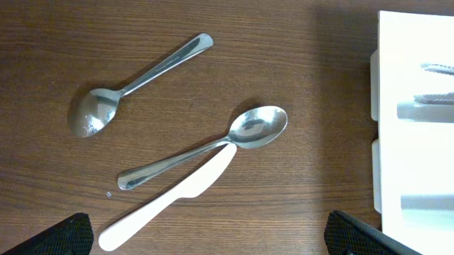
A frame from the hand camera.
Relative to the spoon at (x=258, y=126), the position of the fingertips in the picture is lower.
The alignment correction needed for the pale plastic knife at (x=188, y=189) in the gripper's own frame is 0.02 m to the left and 0.10 m down.
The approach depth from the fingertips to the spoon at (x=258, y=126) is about 0.18 m.
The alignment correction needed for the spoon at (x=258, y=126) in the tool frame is 0.05 m to the right and 0.04 m down.
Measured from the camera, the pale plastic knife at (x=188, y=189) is 0.27 m away.
